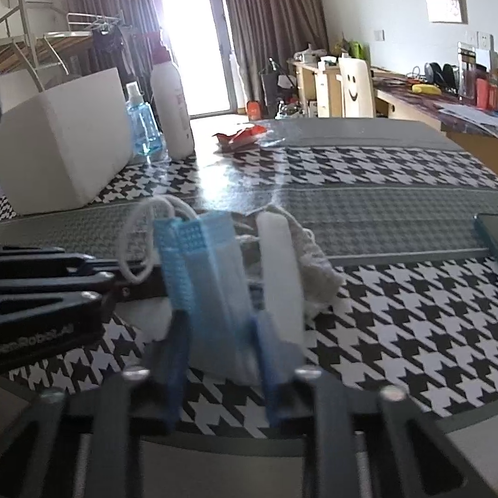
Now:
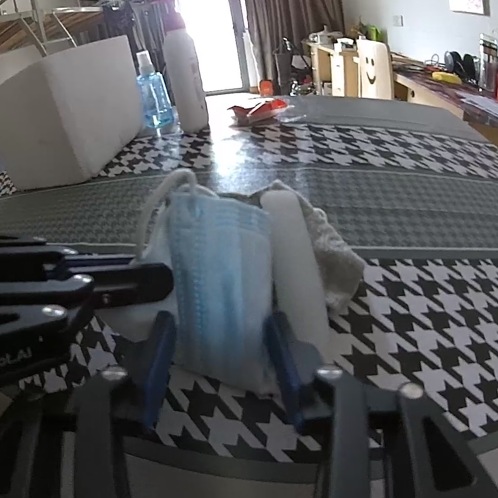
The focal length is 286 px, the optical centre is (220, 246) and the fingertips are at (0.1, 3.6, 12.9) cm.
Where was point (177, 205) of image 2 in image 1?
[168, 228]
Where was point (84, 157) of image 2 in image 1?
[79, 184]
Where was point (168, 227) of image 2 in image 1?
[161, 247]
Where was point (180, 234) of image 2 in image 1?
[172, 253]
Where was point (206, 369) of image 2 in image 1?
[191, 361]
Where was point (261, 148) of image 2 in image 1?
[241, 173]
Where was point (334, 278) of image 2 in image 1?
[312, 288]
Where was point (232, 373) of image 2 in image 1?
[217, 366]
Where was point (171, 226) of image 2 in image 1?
[163, 247]
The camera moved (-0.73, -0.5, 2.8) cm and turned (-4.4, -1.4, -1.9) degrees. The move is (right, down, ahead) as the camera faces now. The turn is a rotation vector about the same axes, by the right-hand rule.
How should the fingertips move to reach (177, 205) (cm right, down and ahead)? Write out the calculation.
Same point in image 1: (168, 228)
Lens distortion: small
Without the rotation = (168, 228) rotated by (4.4, 1.4, 1.9) degrees = (176, 204)
Disparity in x = 176 - 177 = -1 px, too small to triangulate
Depth ≈ 11.0 cm
Right of the camera = (x - centre x) × depth / focal length = (177 - 220) × 11.0 / 286 = -1.7 cm
Down from the camera = (y - centre y) × depth / focal length = (205 - 246) × 11.0 / 286 = -1.6 cm
Offset = (right, down, depth) - fingertips = (-1.7, -1.6, 11.0) - (0.1, 3.6, 12.9) = (-1.8, -5.2, -1.9) cm
Between the fingers? no
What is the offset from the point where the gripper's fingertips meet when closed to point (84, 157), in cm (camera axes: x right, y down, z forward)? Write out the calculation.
Same point in image 1: (79, 184)
Lens distortion: too large to triangulate
Depth ≈ 29.3 cm
Right of the camera ≈ -15.8 cm
Down from the camera ≈ -10.3 cm
Offset = (right, down, depth) - fingertips = (-15.8, -10.3, 29.3) - (0.1, 3.6, 12.9) = (-15.9, -13.9, 16.4) cm
Between the fingers? no
